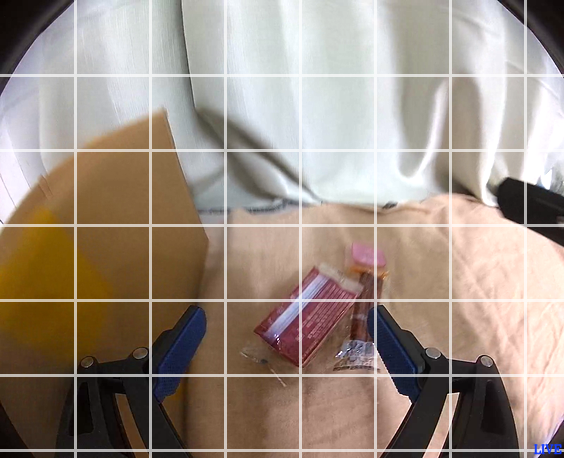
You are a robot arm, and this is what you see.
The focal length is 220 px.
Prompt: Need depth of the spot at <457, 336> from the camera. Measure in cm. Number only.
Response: 14.3

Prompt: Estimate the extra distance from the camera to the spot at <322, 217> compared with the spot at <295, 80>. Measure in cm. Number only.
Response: 7.7

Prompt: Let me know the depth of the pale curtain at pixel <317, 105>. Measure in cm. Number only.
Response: 20.3

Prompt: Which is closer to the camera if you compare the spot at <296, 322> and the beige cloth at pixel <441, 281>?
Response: spot at <296, 322>

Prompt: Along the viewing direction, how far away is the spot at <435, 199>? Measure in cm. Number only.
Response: 26.1

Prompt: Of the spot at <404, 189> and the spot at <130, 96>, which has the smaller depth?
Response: spot at <130, 96>

